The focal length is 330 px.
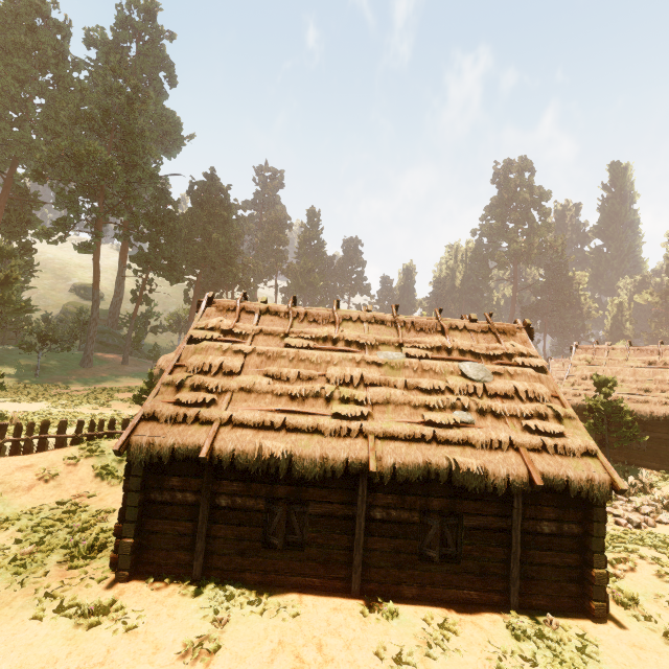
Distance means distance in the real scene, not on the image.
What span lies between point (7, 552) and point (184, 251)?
1788 inches

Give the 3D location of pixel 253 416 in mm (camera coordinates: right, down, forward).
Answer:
(-2163, 2191, 8930)

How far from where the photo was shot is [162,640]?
259 inches

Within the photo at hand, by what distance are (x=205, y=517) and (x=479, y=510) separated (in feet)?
23.0

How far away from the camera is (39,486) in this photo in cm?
1211

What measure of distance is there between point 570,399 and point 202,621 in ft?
83.9

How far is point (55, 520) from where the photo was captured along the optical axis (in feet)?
34.8

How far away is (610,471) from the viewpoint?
843 centimetres

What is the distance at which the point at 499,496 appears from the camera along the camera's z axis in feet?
27.4

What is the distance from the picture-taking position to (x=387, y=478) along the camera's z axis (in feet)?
27.3

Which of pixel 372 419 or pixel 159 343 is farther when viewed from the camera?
pixel 159 343

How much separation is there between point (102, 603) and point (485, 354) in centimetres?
1231

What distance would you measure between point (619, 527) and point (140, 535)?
1811 cm

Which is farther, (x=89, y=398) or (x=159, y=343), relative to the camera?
(x=159, y=343)

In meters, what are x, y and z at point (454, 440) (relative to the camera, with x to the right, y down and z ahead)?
(3.17, 2.81, 8.86)

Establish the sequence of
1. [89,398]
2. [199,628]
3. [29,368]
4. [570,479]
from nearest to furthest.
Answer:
[199,628] → [570,479] → [89,398] → [29,368]

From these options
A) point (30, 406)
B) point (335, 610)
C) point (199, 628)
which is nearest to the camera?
point (199, 628)

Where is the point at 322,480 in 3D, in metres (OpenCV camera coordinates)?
(-0.31, 3.79, 8.69)

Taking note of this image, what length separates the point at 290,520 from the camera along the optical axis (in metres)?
8.74

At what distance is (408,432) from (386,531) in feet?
8.41

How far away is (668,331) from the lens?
62.8 metres

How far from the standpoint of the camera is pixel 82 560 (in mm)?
8781

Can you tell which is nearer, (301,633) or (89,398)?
(301,633)
